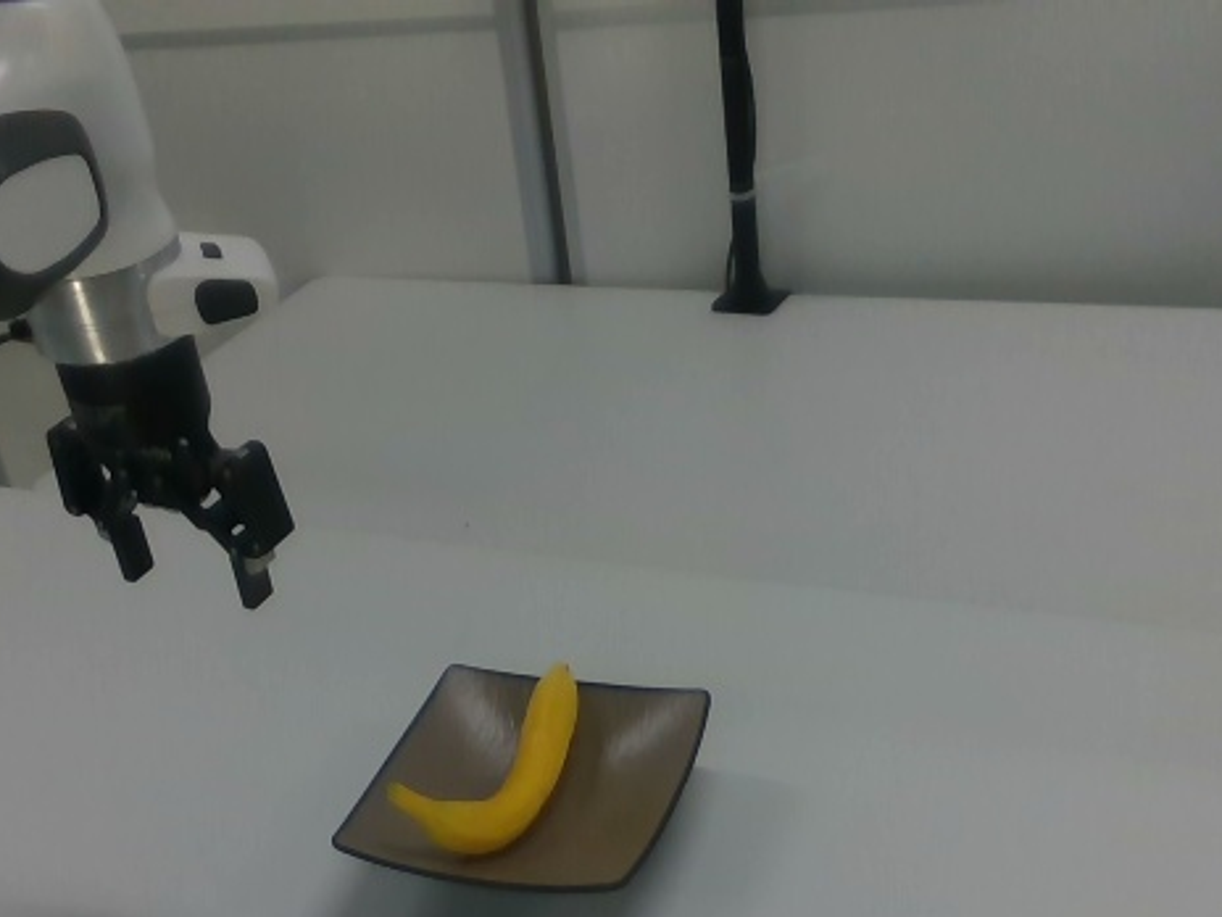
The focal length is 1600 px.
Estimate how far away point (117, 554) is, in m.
0.967
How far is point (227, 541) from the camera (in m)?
0.907
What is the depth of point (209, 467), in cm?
89.0
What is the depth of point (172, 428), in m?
0.868
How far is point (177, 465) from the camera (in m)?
0.891
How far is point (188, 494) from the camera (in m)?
0.897
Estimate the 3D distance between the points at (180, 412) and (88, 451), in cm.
9.5
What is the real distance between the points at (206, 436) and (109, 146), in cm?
17.1
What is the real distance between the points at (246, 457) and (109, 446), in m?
0.074
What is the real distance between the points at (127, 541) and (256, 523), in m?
0.123
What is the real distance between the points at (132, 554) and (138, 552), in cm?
0.5
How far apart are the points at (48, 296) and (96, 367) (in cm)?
6.0
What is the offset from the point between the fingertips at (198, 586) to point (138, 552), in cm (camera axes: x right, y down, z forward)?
-4.0, -2.1, 1.2
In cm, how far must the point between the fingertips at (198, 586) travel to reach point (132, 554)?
4.7
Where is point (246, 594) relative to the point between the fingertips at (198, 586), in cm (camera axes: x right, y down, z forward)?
3.5, 0.6, -3.5
